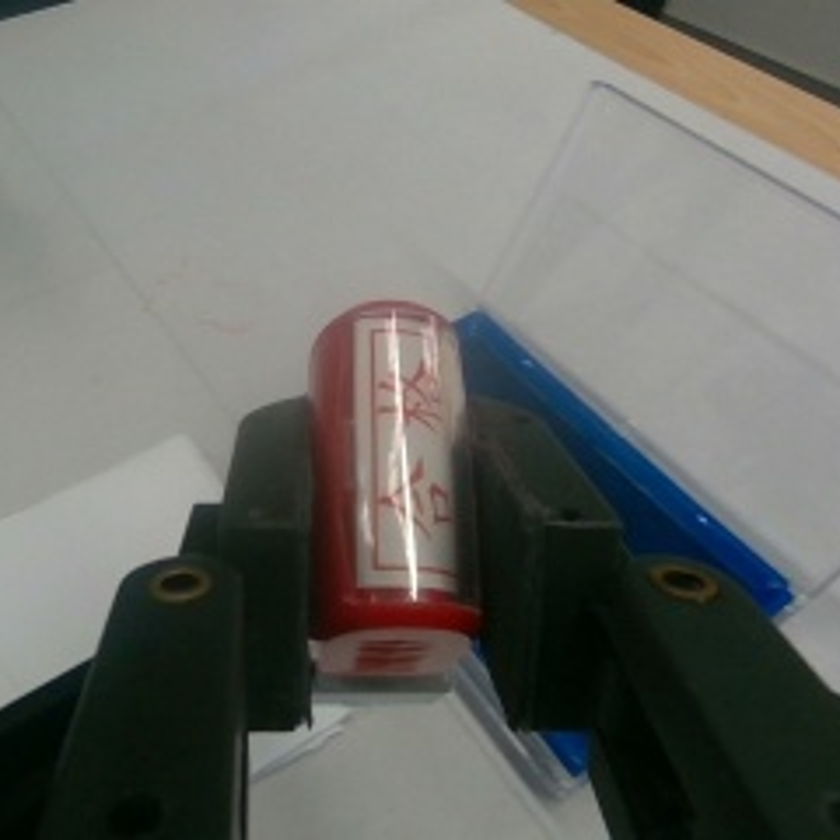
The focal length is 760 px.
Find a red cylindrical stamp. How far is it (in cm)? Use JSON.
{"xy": [393, 498], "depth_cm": 8.7}
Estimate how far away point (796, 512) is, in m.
0.237
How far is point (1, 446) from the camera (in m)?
0.257
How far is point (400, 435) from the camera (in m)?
0.091
